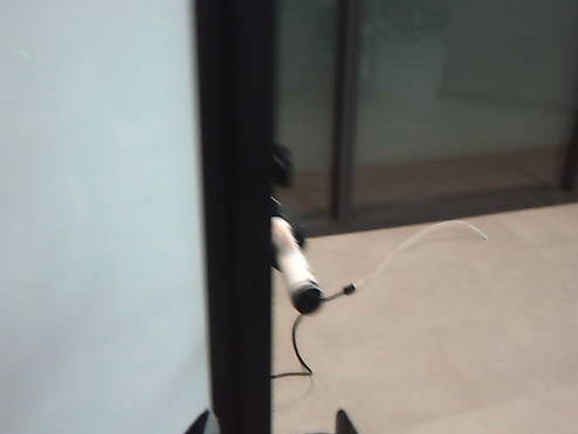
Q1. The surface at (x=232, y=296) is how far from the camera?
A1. 30.4cm.

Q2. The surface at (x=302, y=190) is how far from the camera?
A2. 202.7cm.

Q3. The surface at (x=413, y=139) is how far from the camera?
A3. 201.2cm.

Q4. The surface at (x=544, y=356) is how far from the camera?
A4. 147.1cm.

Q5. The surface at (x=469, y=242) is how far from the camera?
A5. 204.3cm.

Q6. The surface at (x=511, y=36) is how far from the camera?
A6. 190.0cm.

